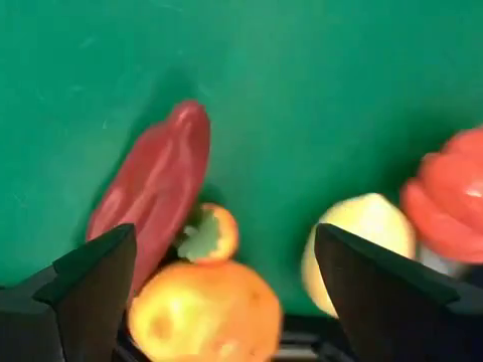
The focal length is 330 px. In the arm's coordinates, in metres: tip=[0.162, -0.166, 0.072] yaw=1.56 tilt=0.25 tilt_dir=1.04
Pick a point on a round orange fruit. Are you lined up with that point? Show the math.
Round orange fruit: at (203, 314)
Going straight down, the gripper lands at: (200, 180)
Error right in the picture: about -0.003 m
Error up in the picture: about -0.062 m
Picture right, in the arm's axes = (cos(yaw), sin(yaw)) = (cos(1.56), sin(1.56)) = (0.011, 1.000)
Picture up, in the arm's axes = (-sin(yaw), cos(yaw)) = (-1.000, 0.011)
Move = error right * picture right + error up * picture up = -0.003 * (0.011, 1.000) + (-0.062) * (-1.000, 0.011) = (0.062, -0.004) m
Target = tip + move = (0.162, -0.166) + (0.062, -0.004) = (0.224, -0.170) m
Distance to move = sqrt(0.062^2 + (-0.004)^2) = 0.062 m
Lined up (within 0.02 m)? 0.062 >= 0.02, so no
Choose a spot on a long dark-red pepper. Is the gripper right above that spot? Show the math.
Long dark-red pepper: at (153, 186)
Going straight down, the gripper lands at: (200, 180)
Error right in the picture: about -0.022 m
Error up in the picture: about -0.001 m
Picture right, in the arm's axes = (cos(yaw), sin(yaw)) = (cos(1.56), sin(1.56)) = (0.011, 1.000)
Picture up, in the arm's axes = (-sin(yaw), cos(yaw)) = (-1.000, 0.011)
Move = error right * picture right + error up * picture up = -0.022 * (0.011, 1.000) + (-0.001) * (-1.000, 0.011) = (0.001, -0.022) m
Target = tip + move = (0.162, -0.166) + (0.001, -0.022) = (0.163, -0.188) m
Distance to move = sqrt(0.001^2 + (-0.022)^2) = 0.022 m
Lined up (within 0.02 m)? 0.022 >= 0.02, so no
